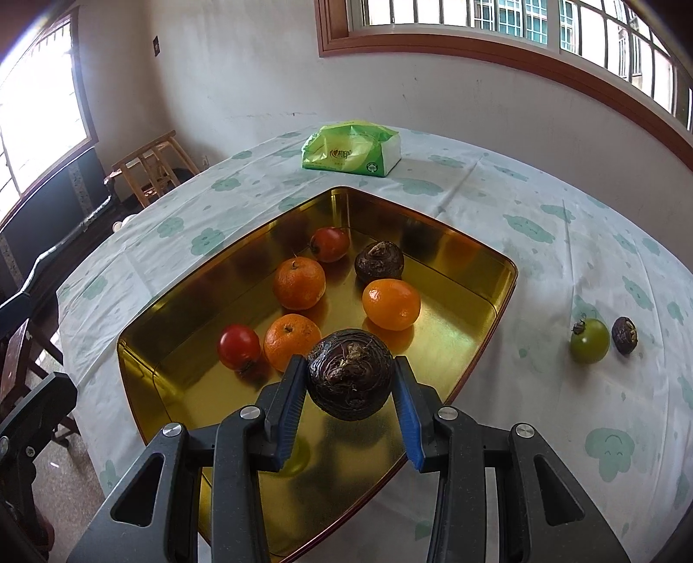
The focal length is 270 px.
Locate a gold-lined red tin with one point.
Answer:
(458,247)

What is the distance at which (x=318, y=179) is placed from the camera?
35.9cm

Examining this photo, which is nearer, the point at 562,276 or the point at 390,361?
the point at 390,361

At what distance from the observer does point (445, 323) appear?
18.8 centimetres

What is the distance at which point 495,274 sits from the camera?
17.3 centimetres

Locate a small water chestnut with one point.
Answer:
(624, 334)

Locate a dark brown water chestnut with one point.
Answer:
(379,259)

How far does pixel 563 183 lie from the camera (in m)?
0.362

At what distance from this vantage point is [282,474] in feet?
0.412

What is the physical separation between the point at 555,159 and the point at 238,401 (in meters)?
0.839

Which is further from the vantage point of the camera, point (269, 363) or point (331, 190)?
point (331, 190)

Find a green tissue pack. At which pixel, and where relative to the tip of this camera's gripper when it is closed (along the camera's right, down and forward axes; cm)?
(352,149), offset (0.6, -24.0, 20.9)

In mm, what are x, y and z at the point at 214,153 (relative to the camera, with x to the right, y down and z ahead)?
(-953, -1004, 1552)

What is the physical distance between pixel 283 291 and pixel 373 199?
4.34 inches

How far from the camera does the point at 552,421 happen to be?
0.126 meters

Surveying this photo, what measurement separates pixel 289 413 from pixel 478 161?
1.626ft

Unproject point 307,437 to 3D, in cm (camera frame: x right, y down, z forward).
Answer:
(-2.4, 8.6, 14.2)

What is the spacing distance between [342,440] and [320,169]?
366mm

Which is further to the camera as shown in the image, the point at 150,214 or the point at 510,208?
the point at 150,214

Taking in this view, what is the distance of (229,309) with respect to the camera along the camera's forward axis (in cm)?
20.9

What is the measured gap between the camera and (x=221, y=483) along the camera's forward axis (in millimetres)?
47

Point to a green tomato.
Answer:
(589, 340)
